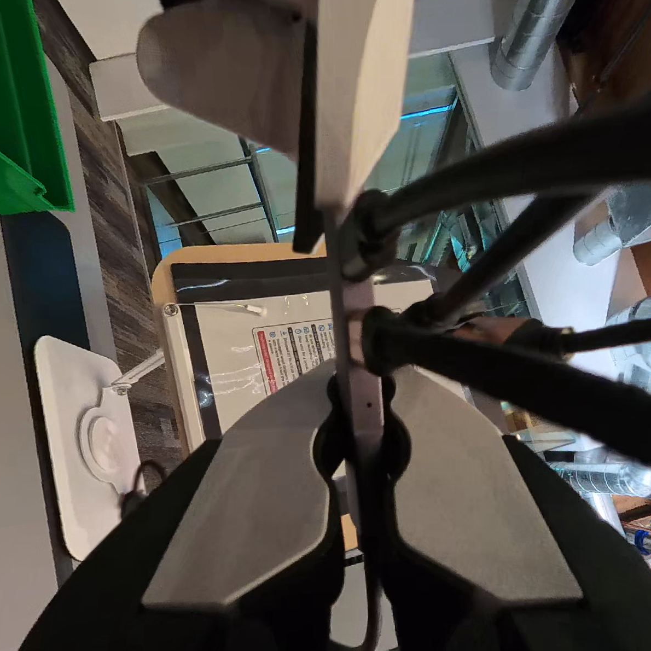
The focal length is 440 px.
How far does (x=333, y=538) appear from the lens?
0.226 ft

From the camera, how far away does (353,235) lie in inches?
3.61

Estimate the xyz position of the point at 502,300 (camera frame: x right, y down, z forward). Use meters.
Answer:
(1.704, -0.217, 4.072)

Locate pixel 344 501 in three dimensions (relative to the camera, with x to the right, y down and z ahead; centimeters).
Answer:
(2.4, 18.4, 43.5)

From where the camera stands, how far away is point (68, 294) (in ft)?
1.826

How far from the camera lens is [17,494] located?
0.371 meters

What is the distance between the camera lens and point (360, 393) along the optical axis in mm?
98

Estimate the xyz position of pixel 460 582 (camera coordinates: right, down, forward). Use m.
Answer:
(0.021, 0.039, 0.059)

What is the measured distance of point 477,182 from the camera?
2.42 inches

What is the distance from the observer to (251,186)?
4762mm

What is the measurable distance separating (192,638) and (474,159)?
2.98 inches

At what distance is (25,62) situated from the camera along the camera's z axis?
0.432 meters

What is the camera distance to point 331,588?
7.0 cm

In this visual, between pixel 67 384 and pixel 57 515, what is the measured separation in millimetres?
135
